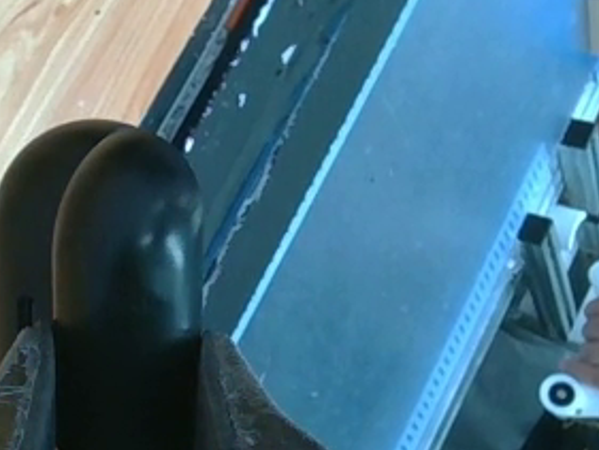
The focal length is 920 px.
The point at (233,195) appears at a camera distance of forty-nine centimetres.
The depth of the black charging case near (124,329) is thirteen centimetres.
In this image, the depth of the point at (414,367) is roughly eighty-one centimetres.
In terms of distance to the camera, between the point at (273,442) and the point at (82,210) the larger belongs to the point at (82,210).
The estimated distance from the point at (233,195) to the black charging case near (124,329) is thirty-six centimetres.
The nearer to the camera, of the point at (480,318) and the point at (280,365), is the point at (280,365).
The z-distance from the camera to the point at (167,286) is thirteen centimetres.
